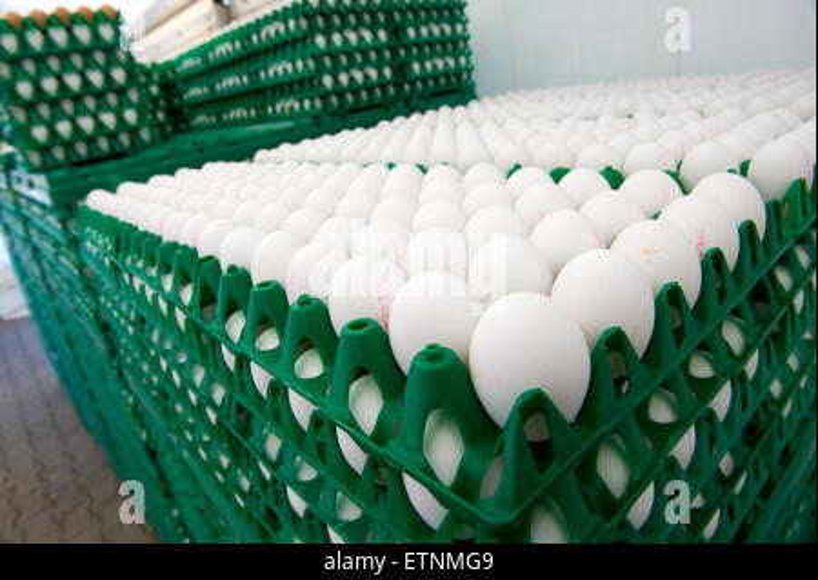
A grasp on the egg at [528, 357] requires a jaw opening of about 0.043 meters.
